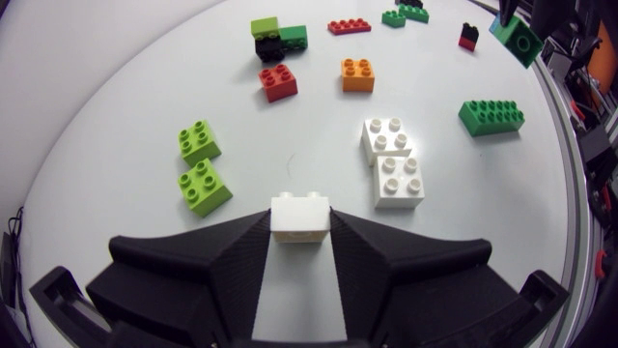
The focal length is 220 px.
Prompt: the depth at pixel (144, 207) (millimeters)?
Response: 164 millimeters.

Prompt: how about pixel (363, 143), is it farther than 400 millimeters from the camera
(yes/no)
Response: No.

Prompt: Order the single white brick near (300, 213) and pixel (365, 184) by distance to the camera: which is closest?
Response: The single white brick near (300, 213).

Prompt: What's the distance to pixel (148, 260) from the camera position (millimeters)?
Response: 34 millimeters.

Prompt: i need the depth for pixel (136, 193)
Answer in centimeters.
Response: 17.3 centimeters.

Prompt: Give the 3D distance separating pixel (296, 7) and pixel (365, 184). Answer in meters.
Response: 0.419 meters.

